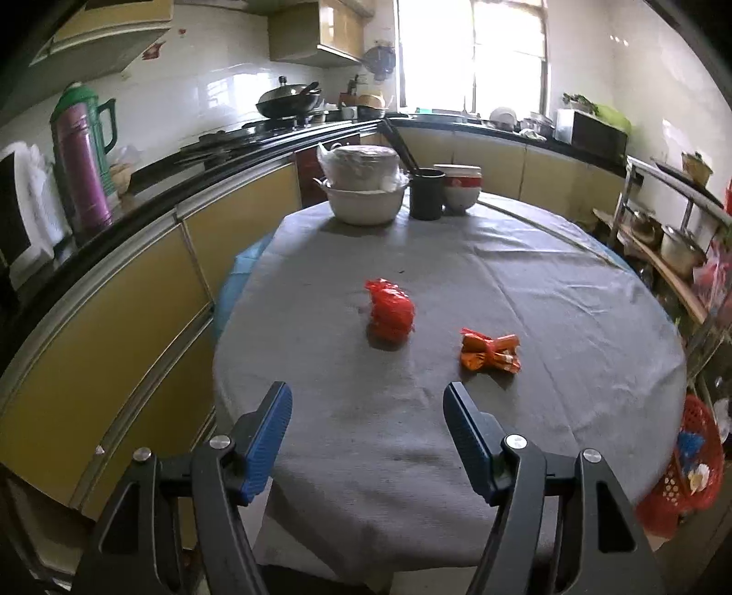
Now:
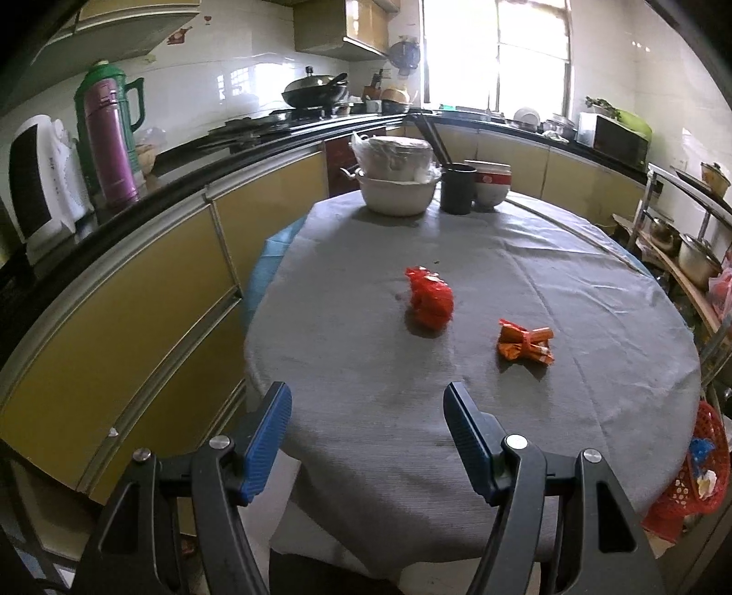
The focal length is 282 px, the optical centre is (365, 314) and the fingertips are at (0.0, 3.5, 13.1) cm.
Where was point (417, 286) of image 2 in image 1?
[376, 299]
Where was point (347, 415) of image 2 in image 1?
[304, 431]
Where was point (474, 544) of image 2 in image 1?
[436, 556]
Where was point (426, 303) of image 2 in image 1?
[384, 316]
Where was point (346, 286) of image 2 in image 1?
[310, 301]
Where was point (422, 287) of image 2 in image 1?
[380, 300]
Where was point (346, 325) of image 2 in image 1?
[307, 340]
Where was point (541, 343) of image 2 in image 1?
[506, 351]
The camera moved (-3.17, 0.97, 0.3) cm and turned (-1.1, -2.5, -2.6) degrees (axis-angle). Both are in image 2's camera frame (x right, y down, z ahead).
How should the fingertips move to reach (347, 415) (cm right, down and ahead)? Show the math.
Same point in image 1: (304, 431)
Lens distortion: too large to triangulate
Depth by eye ≈ 24.0 cm
Right of the camera ≈ -1.6 cm
Down from the camera ≈ 9.0 cm
Offset = (right, down, depth) - fingertips = (-1.6, 9.0, 24.0) - (0.0, 3.5, 13.1) = (-1.6, 5.5, 10.9) cm
Between the fingers? no
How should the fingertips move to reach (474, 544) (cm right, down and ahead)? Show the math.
Same point in image 1: (436, 556)
Lens distortion: too large to triangulate
Depth by eye ≈ 15.0 cm
Right of the camera ≈ 8.4 cm
Down from the camera ≈ 17.7 cm
Offset = (right, down, depth) - fingertips = (8.4, 17.7, 15.0) - (0.0, 3.5, 13.1) = (8.4, 14.2, 1.9) cm
Between the fingers? no
